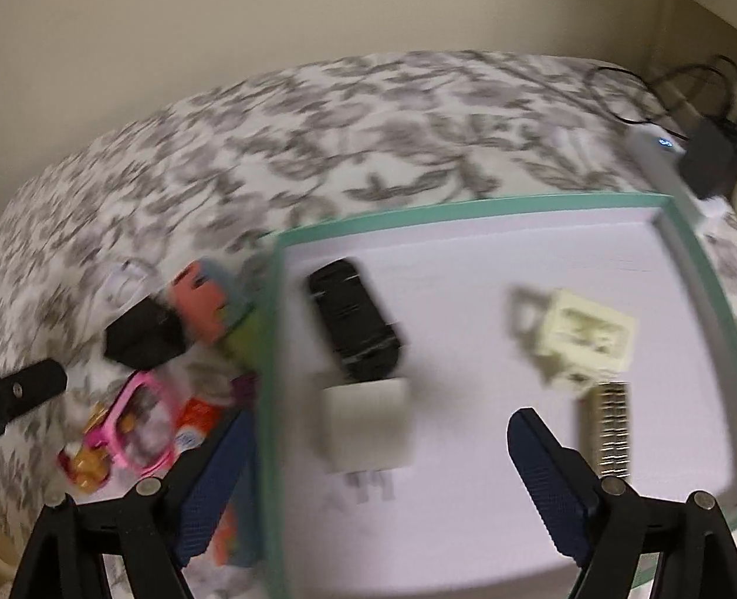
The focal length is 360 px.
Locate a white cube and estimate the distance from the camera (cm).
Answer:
[368, 429], 15.5 cm

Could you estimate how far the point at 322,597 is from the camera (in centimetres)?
13.8

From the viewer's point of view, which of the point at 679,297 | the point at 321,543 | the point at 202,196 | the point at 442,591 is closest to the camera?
the point at 442,591

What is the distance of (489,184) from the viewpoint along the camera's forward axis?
248 millimetres

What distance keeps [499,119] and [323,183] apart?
0.171 metres

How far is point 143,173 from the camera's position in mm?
348

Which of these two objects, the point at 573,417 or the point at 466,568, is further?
the point at 573,417

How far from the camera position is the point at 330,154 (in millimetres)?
290

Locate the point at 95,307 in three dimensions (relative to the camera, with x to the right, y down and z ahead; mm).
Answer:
(-251, 4, 262)

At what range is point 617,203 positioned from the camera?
0.201 m

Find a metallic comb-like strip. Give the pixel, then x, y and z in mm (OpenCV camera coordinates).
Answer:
(611, 429), at (121, 64, 141)

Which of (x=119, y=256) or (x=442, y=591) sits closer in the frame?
(x=442, y=591)

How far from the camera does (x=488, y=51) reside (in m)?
0.365

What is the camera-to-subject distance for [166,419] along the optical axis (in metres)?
0.201

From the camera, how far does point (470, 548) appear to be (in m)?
0.141

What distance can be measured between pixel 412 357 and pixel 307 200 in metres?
0.149

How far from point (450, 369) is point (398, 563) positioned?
0.351ft

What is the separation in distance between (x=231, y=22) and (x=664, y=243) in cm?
54.7

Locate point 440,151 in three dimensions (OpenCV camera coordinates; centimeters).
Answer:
(5.8, -12.2, 27.3)
